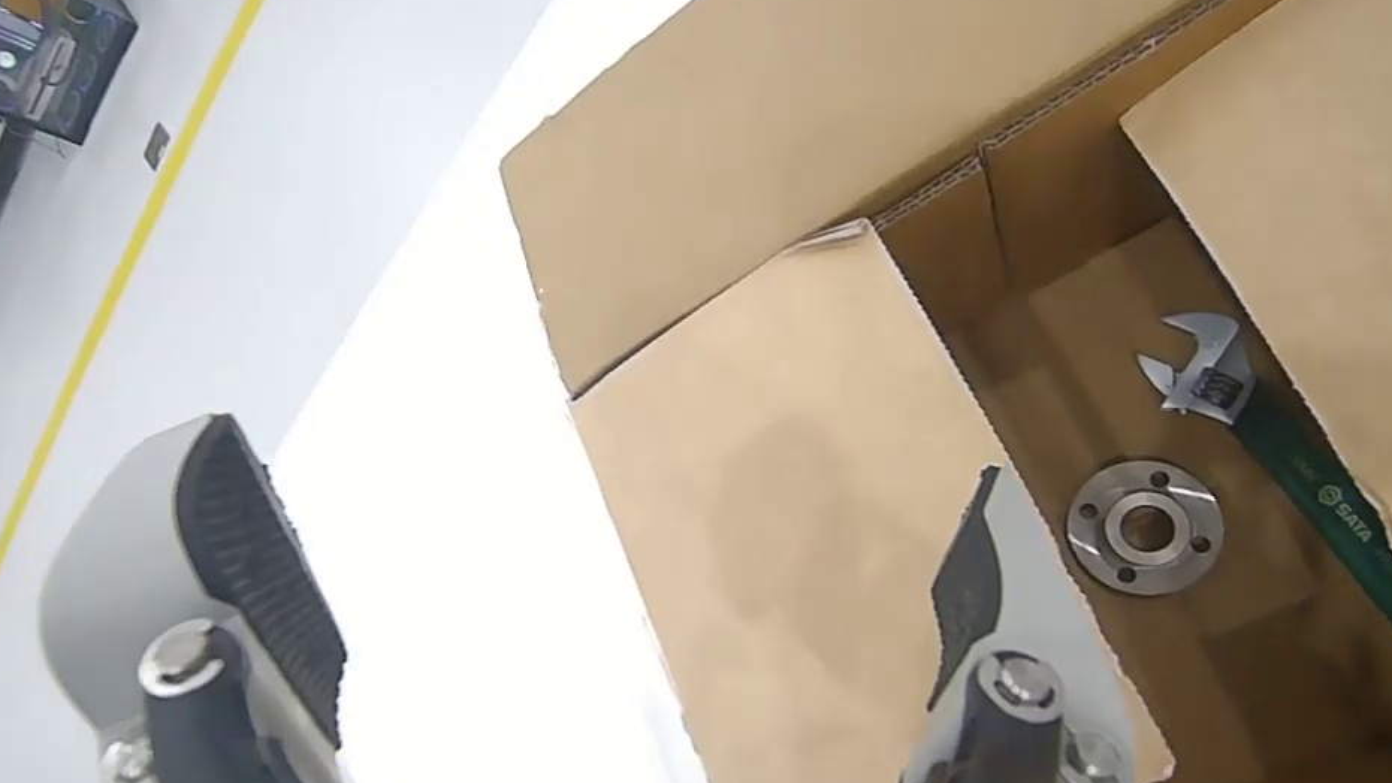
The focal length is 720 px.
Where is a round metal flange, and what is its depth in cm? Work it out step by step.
Pixel: (1141, 528)
Edge pixels: (1145, 460), (1145, 595)
Size in the image = 595 - 460 = 135 px
True size: about 5.5 cm
Distance from the camera = focal length * true size / size in the image = 720 * 5.5 / 135 = 29.3 cm
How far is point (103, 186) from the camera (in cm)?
224.1
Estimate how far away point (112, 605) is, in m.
0.085
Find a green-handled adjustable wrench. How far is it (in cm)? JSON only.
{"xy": [1220, 384], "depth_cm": 27.1}
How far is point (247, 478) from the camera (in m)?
0.105
